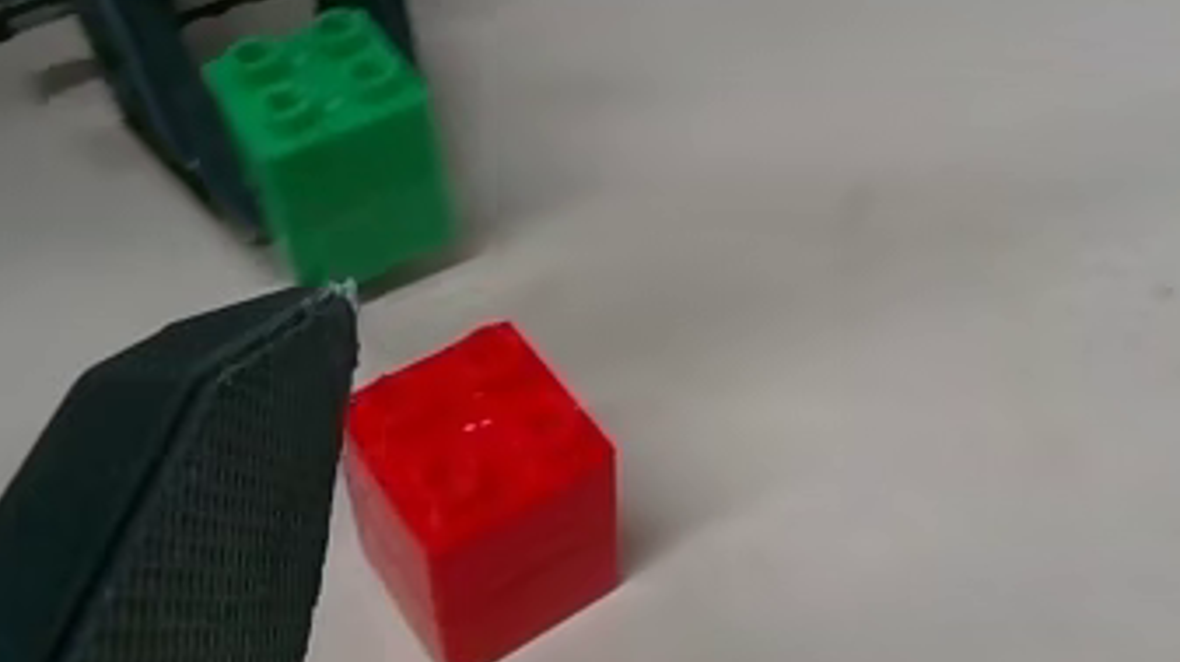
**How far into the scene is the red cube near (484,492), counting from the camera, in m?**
That's 0.192 metres.

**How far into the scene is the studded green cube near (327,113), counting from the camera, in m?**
That's 0.243 metres.

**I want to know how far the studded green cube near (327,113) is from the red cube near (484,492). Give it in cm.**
Around 8.3 centimetres.

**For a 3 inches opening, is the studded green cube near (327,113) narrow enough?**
yes

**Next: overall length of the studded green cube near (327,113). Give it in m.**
It comes to about 0.047 metres.

